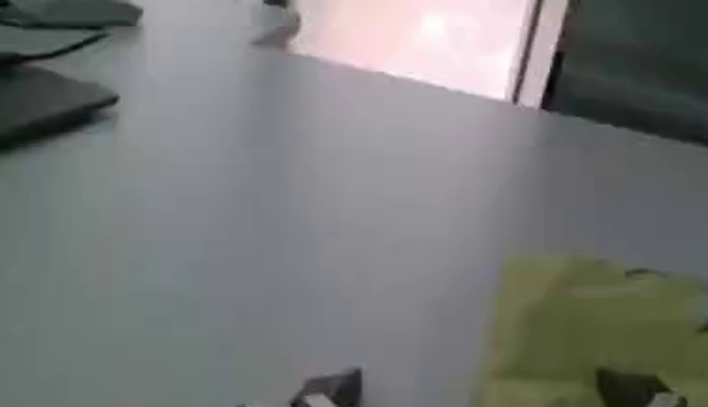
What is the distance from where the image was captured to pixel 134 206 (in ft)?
1.069

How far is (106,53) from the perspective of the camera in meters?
0.541

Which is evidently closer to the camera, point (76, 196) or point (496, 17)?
point (76, 196)

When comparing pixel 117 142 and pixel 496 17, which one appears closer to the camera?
pixel 117 142

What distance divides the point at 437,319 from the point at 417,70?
1.563m

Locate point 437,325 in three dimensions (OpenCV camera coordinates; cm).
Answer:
(3.7, 5.3, 26.6)

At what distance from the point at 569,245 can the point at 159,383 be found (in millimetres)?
233

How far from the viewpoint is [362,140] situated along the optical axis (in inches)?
17.86

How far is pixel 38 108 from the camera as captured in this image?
391mm

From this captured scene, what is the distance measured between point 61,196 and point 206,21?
419 mm

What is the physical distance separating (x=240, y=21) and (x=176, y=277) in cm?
50.9

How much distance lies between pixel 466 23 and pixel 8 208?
152.4cm

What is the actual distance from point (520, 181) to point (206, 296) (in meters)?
0.246

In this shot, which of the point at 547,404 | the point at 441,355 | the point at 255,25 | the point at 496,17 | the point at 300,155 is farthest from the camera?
the point at 496,17

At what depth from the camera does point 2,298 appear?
25.1cm

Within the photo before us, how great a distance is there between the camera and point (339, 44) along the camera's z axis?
1803 millimetres

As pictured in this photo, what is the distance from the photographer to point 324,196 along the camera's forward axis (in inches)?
14.31

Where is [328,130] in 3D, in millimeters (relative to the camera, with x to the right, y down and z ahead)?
(-16, -52, 459)

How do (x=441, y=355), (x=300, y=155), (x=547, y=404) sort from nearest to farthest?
1. (x=547, y=404)
2. (x=441, y=355)
3. (x=300, y=155)

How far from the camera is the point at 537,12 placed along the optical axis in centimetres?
144.3

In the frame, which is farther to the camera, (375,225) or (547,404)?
(375,225)

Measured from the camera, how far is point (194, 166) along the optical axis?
37.6 cm

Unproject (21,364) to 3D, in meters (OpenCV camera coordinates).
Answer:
(-0.109, 0.054, 0.221)
